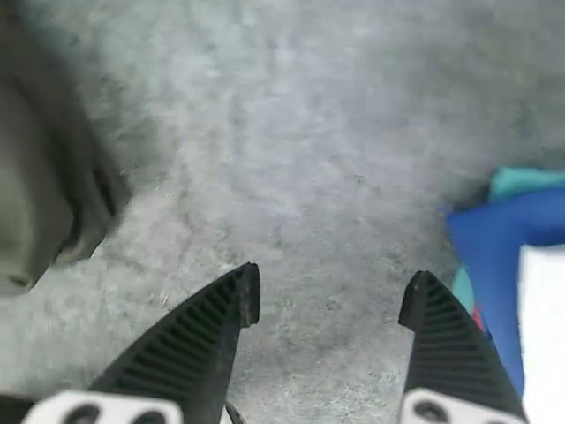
<question>Please compute the straight-line distance between the surface at 282,240 and the surface at 341,176. [centimeters]</question>
<answer>4.9 cm</answer>
<question>Which of the surface at 341,176 or the surface at 116,307 is the shorter distance from the camera?</question>
<answer>the surface at 341,176</answer>
<question>How far back from the lens is the surface at 143,299, in centimeters?</question>
<answer>24.0 cm</answer>
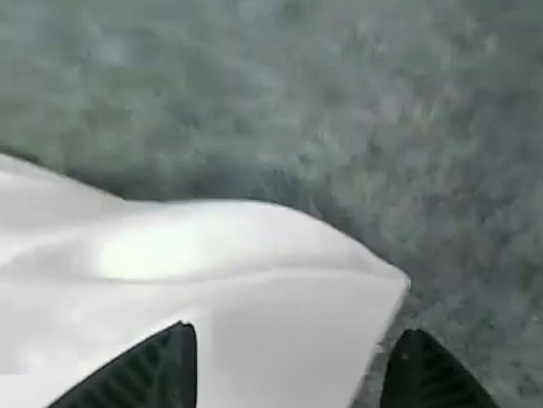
<question>Please compute the straight-line distance between the surface at 354,221 and the surface at 21,186. [centimeters]</question>
<answer>7.6 cm</answer>
<question>How far back from the lens is the surface at 65,113, in centimeters?</question>
<answer>13.1 cm</answer>
